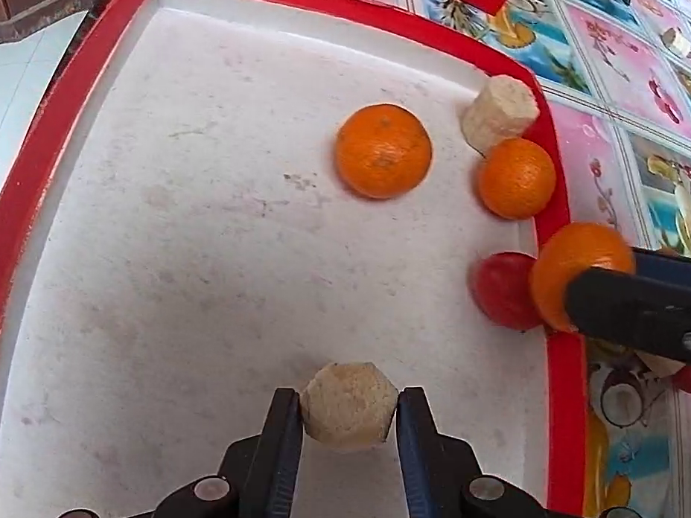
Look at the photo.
which way does the red tomato located at (501, 290) need to move to get to the beige hexagonal chunk located at (348, 405)? left or right?
a: right
b: left
b
Would the beige hexagonal chunk located at (348, 405) be narrow enough for fingers opened to 1 cm?
a: Yes
b: No
b
Which direction in the image, down or up, should the red tomato located at (501, 290) be moved toward the beige hexagonal chunk located at (348, 405)?
a: up
b: down
b
